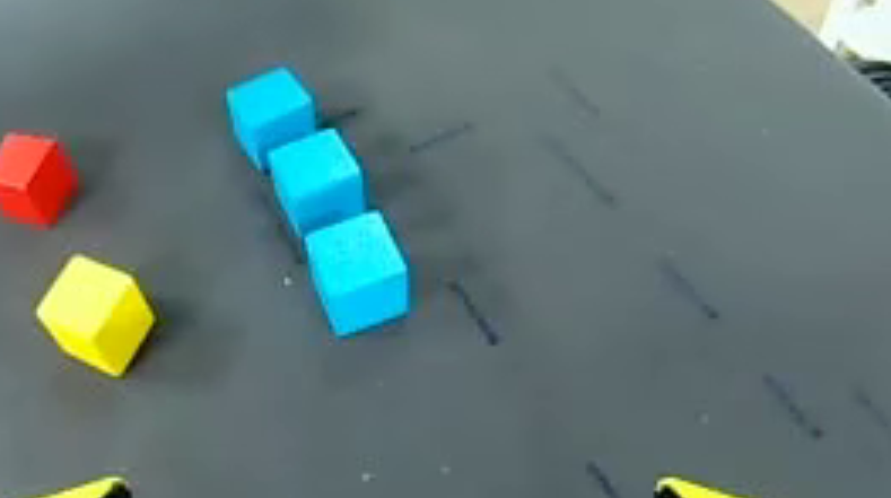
In the photo, is the red cube @ x=32, y=181 right or left of the blue cube @ x=364, y=279?

Left.

Is the blue cube @ x=364, y=279 thinner than 0.72 in across? True or false?

False.

with the red cube @ x=32, y=181 as reference, is the blue cube @ x=364, y=279 up or down in the image

Down.

